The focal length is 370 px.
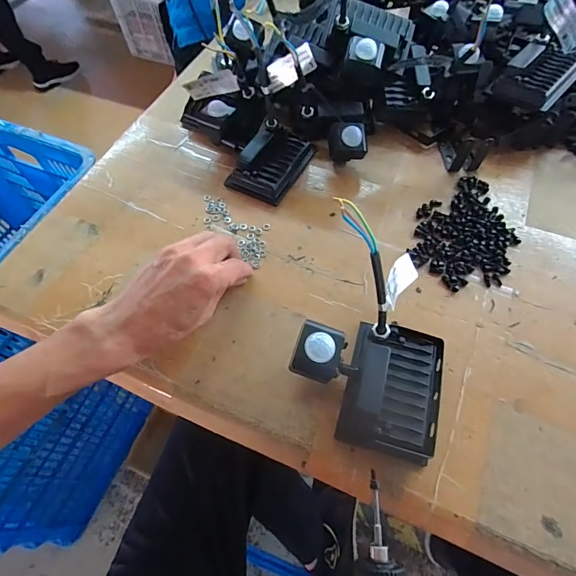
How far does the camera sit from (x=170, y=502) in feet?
1.541

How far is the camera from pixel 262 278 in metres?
0.391

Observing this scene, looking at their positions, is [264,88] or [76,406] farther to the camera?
[76,406]

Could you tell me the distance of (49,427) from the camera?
0.724 m

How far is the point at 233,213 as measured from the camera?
0.435m

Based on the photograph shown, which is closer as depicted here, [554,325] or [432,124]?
[554,325]

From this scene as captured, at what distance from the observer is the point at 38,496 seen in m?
0.774

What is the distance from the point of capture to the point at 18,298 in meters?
0.381

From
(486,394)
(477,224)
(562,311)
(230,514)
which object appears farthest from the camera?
(230,514)

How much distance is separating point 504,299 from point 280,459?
0.263m

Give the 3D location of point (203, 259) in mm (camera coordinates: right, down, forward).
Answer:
(-69, -23, 307)

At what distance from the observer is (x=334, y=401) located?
32.3cm

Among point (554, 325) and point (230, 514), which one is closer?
point (554, 325)

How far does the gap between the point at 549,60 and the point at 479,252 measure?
0.267m

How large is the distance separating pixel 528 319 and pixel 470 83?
315mm

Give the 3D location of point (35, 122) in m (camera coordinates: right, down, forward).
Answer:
(-1.174, -0.770, 1.745)

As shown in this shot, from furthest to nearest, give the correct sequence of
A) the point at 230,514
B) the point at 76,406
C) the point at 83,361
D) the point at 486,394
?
the point at 76,406 > the point at 230,514 > the point at 486,394 > the point at 83,361

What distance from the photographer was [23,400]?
0.271 metres

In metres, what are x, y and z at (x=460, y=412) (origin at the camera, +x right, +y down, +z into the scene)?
(0.147, 0.106, 0.319)

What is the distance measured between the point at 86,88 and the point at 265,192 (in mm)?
2099

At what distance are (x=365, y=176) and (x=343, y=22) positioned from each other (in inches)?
6.92

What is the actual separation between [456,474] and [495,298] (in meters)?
0.172

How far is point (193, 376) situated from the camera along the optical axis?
33.9 centimetres
